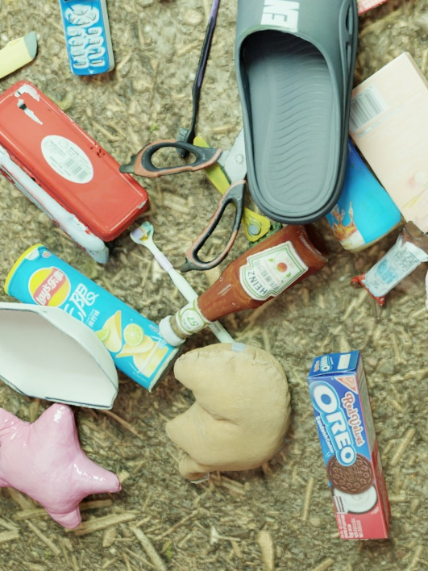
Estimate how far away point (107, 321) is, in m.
0.83
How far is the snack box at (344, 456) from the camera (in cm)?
82.3
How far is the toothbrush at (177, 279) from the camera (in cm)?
84.6
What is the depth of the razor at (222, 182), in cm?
78.8
